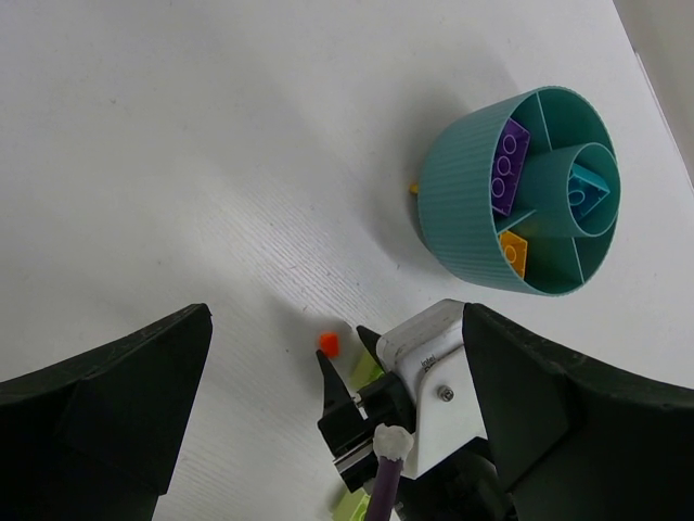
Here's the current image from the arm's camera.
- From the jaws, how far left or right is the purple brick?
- right by 12.1 cm
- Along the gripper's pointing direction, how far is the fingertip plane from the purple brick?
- about 17.1 cm
